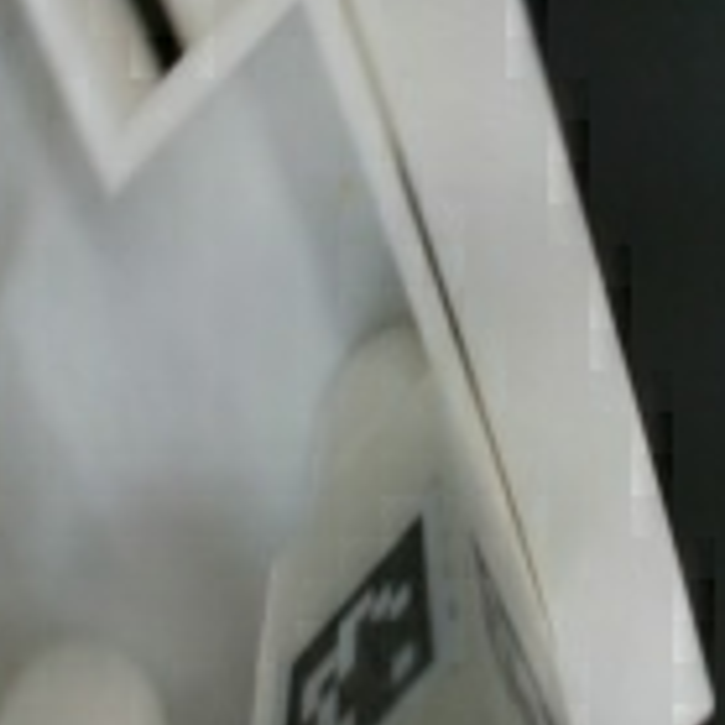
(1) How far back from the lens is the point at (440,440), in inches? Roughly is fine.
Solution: 4in
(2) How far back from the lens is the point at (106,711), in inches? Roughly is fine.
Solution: 6in
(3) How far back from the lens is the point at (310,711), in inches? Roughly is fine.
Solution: 4in
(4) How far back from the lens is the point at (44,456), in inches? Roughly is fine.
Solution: 6in
